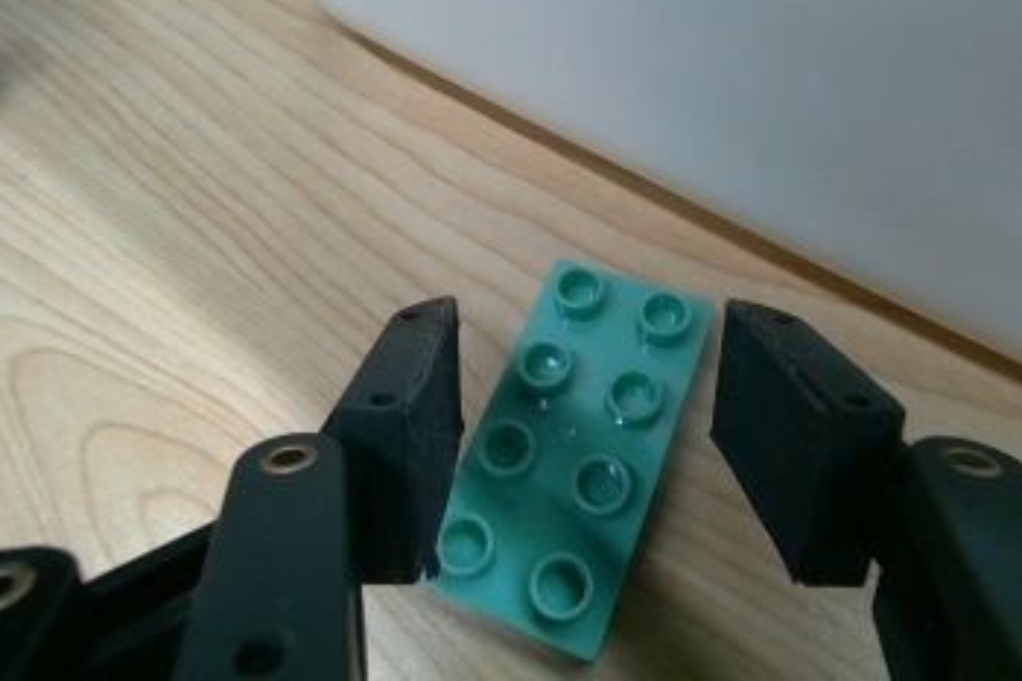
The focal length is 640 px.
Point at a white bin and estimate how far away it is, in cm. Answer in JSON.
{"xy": [871, 141], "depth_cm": 8.8}
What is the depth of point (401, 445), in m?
0.07
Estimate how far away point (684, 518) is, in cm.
10.8
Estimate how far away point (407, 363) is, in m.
0.08
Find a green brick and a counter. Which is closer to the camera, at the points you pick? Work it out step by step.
Green brick: pixel (576, 463), depth ≈ 10.4 cm
Counter: pixel (141, 273), depth ≈ 14.7 cm
Comparison: 10.4 < 14.7
Closer to the camera: green brick
